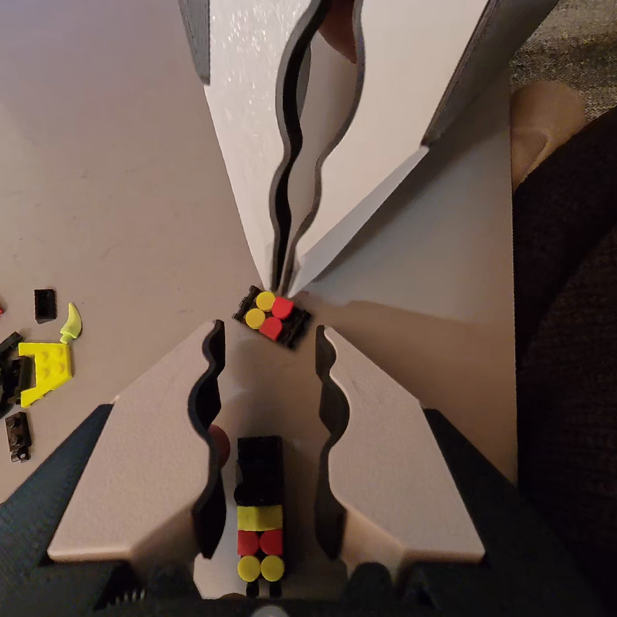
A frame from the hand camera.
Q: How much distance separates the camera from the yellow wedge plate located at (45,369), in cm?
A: 16.3
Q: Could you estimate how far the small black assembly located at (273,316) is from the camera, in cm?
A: 15.4
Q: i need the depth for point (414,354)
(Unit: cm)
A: 15.1
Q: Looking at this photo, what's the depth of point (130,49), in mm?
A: 239
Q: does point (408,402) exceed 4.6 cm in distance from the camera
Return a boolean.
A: true
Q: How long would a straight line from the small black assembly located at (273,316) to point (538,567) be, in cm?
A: 11.4
